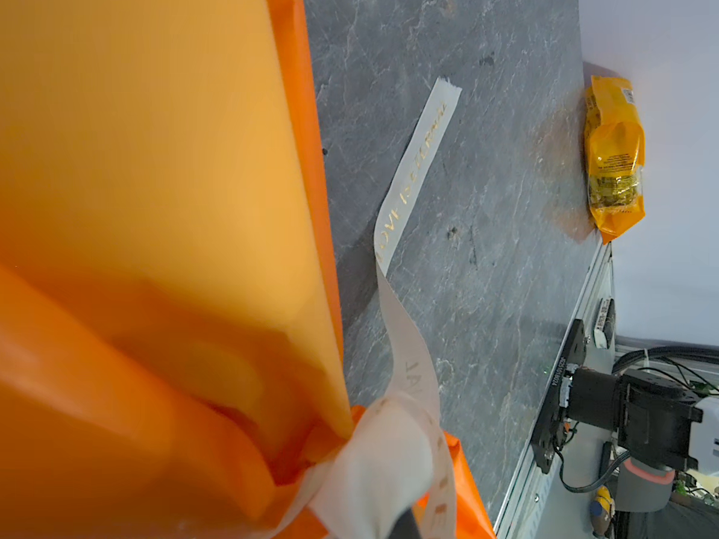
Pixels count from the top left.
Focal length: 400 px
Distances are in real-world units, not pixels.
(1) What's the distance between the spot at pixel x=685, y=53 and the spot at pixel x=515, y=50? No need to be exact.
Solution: approx. 13 inches
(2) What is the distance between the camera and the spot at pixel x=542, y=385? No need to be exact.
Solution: approx. 18 inches
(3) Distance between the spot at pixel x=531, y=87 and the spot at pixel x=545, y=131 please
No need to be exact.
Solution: approx. 2 inches
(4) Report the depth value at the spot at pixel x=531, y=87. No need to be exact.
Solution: approx. 15 inches
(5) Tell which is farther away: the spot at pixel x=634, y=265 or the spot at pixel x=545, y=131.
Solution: the spot at pixel x=634, y=265
